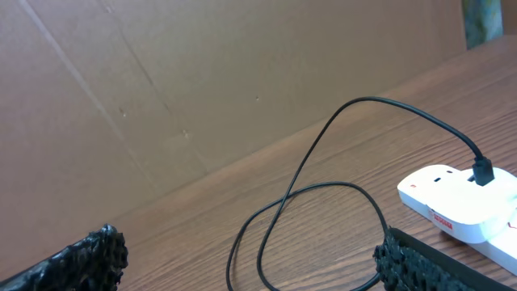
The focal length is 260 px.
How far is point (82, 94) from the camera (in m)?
0.583
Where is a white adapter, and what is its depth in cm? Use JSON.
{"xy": [469, 208], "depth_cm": 21.7}
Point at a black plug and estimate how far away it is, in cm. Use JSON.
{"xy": [481, 166], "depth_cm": 22.3}
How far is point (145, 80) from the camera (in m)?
0.576
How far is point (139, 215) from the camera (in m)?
0.649
